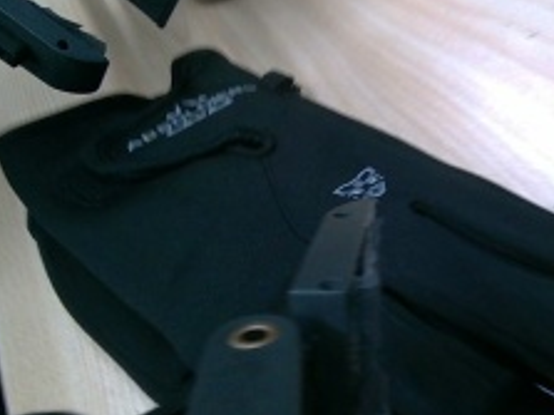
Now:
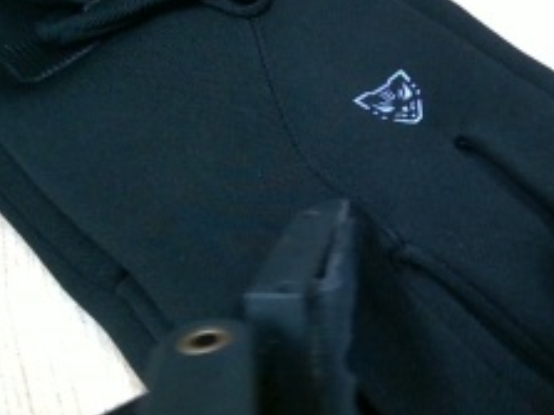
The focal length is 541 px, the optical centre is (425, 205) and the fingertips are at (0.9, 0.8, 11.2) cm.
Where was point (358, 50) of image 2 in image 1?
[336, 161]
